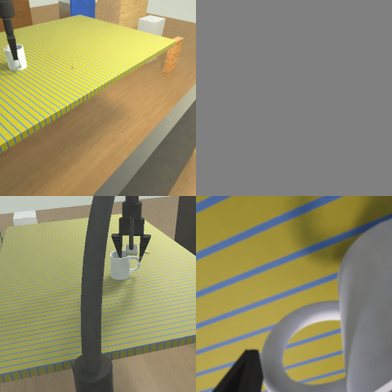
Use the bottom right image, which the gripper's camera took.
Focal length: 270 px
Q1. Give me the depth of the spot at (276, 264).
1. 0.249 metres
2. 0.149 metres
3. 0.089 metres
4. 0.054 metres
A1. 2. 0.149 metres

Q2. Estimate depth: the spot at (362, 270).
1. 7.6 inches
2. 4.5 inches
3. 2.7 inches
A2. 2. 4.5 inches

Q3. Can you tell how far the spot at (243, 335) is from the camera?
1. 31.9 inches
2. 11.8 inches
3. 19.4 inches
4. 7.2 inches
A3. 4. 7.2 inches

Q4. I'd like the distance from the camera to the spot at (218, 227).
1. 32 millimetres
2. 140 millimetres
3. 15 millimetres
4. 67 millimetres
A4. 2. 140 millimetres

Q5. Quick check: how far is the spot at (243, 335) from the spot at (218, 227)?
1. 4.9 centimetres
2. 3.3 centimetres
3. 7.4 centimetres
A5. 3. 7.4 centimetres

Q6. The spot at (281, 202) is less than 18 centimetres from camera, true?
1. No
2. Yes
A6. 2. Yes

